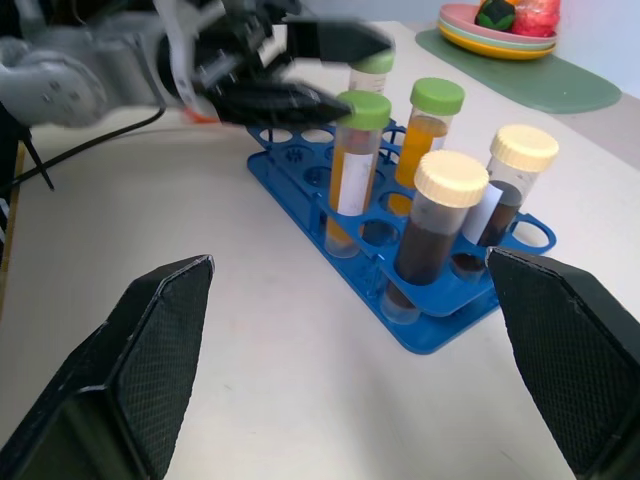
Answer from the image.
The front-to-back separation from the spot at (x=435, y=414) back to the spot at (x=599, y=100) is 34.2cm.
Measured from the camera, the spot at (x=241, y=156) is 38.5cm away.
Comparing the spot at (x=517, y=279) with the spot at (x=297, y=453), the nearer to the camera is the spot at (x=517, y=279).
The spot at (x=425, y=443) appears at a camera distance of 20.8cm.
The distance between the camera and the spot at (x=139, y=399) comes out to 6.1cm.
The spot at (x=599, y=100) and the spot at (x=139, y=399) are 70.3cm apart.
